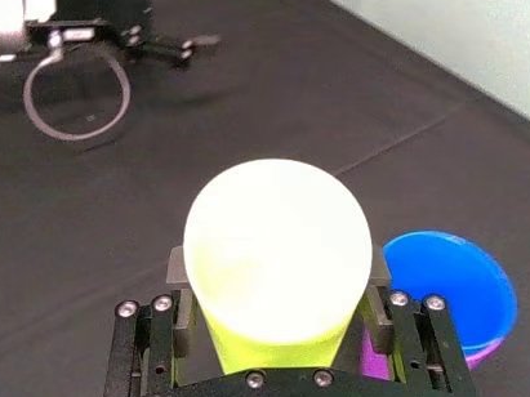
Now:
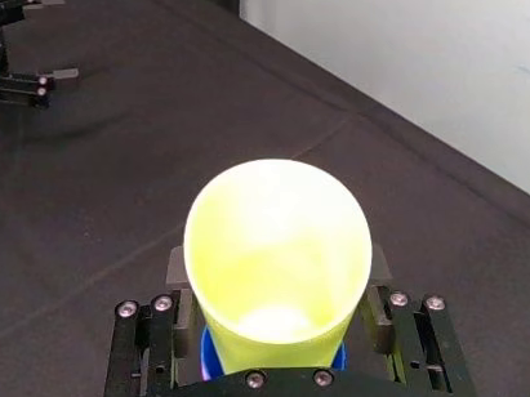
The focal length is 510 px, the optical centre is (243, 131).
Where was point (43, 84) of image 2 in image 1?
[186, 48]
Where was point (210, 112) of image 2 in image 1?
[321, 91]
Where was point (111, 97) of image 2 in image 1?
[226, 71]
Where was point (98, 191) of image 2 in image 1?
[223, 154]
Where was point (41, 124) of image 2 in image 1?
[164, 91]
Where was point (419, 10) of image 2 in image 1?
[516, 10]
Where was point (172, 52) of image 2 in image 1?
[279, 34]
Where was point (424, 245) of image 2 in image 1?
out of view
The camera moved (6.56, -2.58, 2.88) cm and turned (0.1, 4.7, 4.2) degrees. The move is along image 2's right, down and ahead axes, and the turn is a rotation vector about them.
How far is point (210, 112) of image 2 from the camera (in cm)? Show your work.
In image 1: (321, 91)
Lens distortion: small
Without the rotation = (321, 91) rotated by (-0.1, -4.7, -4.2) degrees = (276, 88)
Shift in x = 276 - 210 = 66 px
Pixels from centre = 276 - 243 = 33 px
Depth = (focal length × move right - pixels from centre × move ahead) / shift = (510 × 6.56 - 33 × 2.88) / 66 = (3345.6 - 95.04) / 66 = 3250.56 / 66 = 49.3 cm
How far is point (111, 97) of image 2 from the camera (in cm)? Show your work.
In image 1: (226, 71)
Lens distortion: small
Without the rotation = (226, 71) rotated by (-0.1, -4.7, -4.2) degrees = (180, 74)
Shift in x = 180 - 111 = 69 px
Pixels from centre = 180 - 243 = -63 px
Depth = (focal length × move right - pixels from centre × move ahead) / shift = (510 × 6.56 - (-63) × 2.88) / 69 = (3345.6 - (-181.44)) / 69 = 3527.04 / 69 = 51.1 cm
